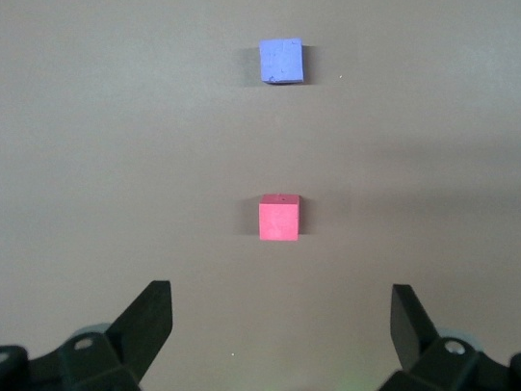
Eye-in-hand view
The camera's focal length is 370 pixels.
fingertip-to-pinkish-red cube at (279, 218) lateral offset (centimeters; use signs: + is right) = -3.0
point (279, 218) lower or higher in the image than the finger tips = higher
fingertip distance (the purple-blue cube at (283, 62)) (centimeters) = 43.2
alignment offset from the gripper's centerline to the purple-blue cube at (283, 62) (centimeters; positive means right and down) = (-2.2, -17.6)
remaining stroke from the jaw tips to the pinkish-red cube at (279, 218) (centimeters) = 41.2
